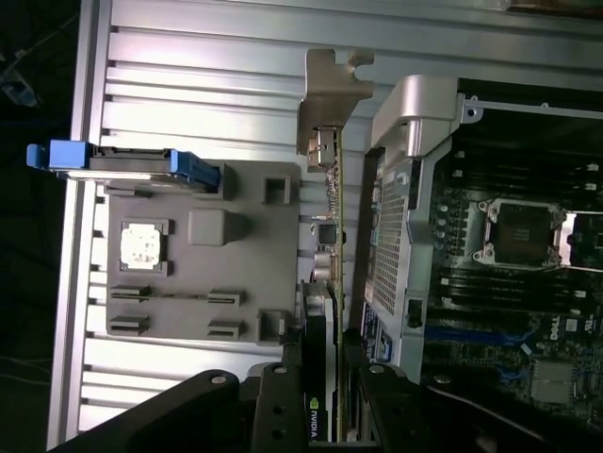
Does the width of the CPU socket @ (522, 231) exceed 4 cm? yep
